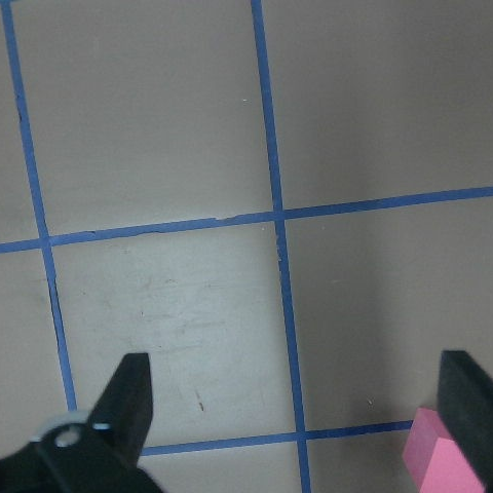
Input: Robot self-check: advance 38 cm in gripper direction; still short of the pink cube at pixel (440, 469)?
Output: no
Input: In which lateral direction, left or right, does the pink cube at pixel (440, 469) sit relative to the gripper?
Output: The pink cube at pixel (440, 469)? right.
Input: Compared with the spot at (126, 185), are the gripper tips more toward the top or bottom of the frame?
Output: The gripper tips are nearer the bottom of the frame than the spot at (126, 185).
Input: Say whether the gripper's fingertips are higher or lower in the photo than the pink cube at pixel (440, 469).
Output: The gripper's fingertips are higher in the photo.
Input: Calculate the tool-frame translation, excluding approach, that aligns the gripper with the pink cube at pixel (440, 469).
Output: The gripper should go 15.0 cm to the right and 22.5 cm down.
